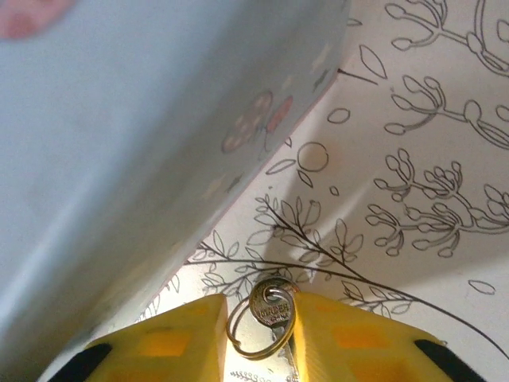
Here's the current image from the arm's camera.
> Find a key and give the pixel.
x=273, y=306
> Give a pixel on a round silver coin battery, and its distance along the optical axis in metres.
This photo doesn't show any round silver coin battery.
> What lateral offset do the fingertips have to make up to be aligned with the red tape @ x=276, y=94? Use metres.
No red tape in view, so I can't say.
